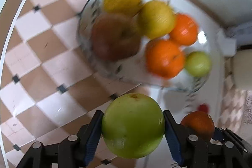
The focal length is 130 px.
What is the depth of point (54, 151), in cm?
6.2
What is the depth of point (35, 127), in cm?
15.4
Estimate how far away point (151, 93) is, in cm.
23.0
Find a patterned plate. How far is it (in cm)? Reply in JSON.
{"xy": [107, 72], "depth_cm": 17.5}
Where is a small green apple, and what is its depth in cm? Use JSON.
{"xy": [198, 64], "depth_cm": 20.7}
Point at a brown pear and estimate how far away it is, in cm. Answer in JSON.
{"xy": [116, 36], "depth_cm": 14.0}
